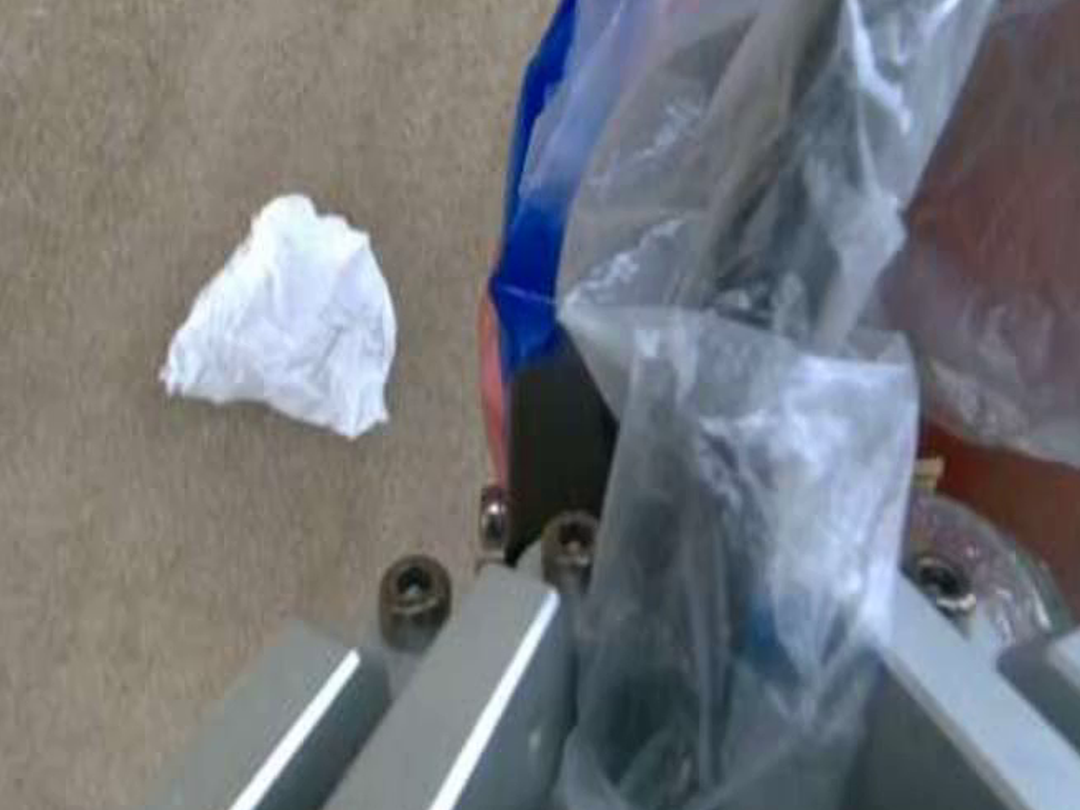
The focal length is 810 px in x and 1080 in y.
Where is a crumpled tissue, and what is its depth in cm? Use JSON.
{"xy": [287, 317], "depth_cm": 39.6}
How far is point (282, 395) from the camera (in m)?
0.406
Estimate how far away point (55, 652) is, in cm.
37.0
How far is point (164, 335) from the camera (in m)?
0.396
